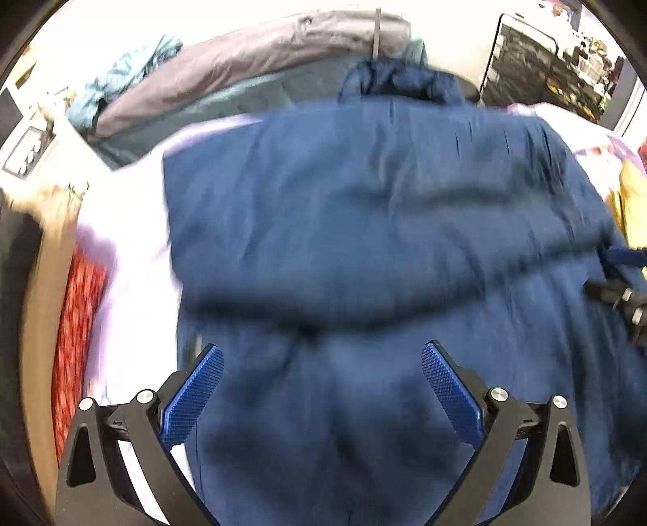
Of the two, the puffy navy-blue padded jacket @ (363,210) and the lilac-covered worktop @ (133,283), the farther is the lilac-covered worktop.
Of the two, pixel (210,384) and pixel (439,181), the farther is pixel (439,181).
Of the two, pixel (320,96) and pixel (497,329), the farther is pixel (320,96).
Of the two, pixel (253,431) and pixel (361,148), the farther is pixel (361,148).
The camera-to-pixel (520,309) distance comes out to 7.1 in.
